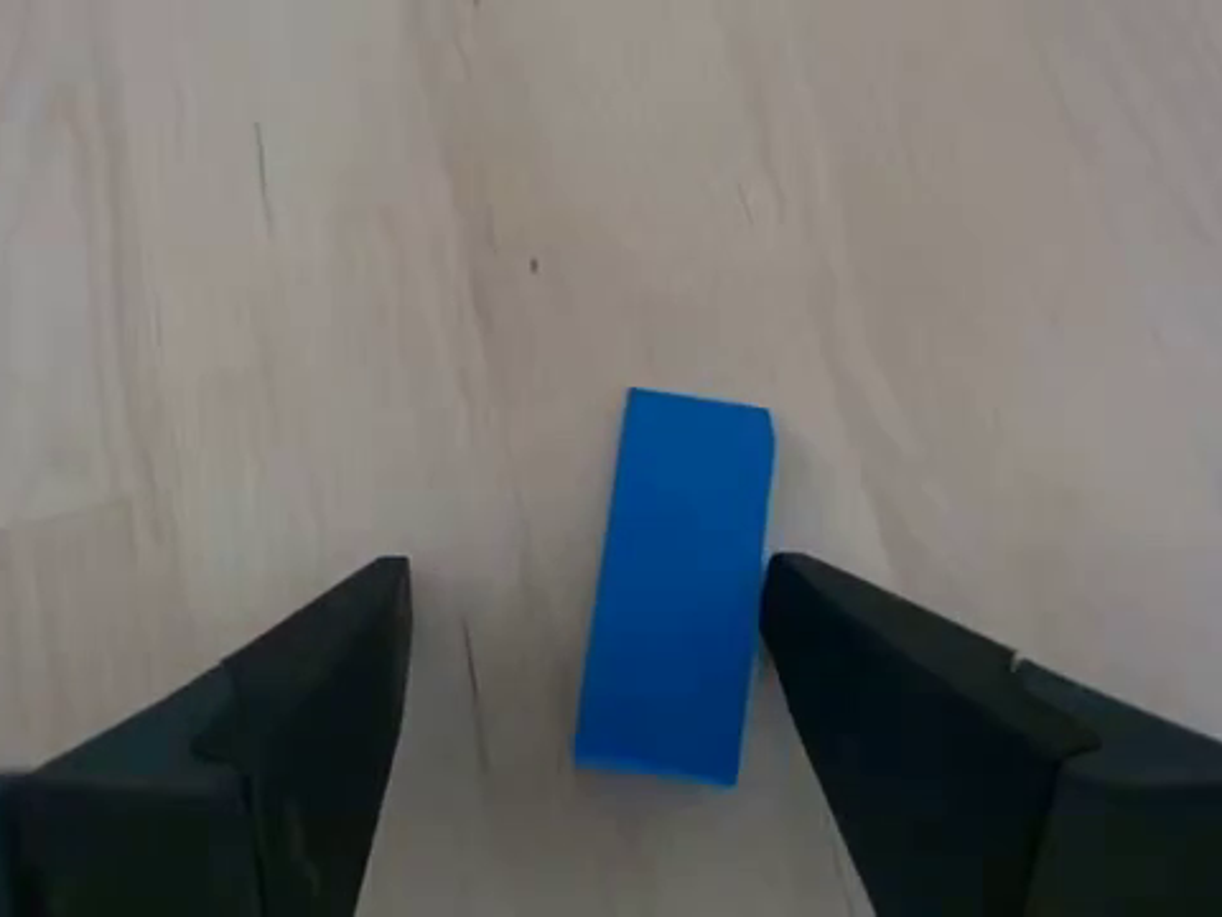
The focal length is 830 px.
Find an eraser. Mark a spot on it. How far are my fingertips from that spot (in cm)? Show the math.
Where the fingertips would meet: pixel (607, 600), depth ~ 10.9 cm
Eraser: pixel (675, 584), depth ~ 10.3 cm
Forward = object depth - fingertip depth = 10.3 - 10.9 = -0.6 cm
Right of the fingertips ~ 0.8 cm
Down from the fingertips ~ -0.3 cm
Total distance = sqrt(forward**2 + right**2 + down**2) = sqrt((-0.6)**2 + 0.8**2 + (-0.3)**2) = 1.0 cm
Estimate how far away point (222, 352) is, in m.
0.116
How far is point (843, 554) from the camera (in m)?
0.107
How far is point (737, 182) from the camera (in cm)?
11.9
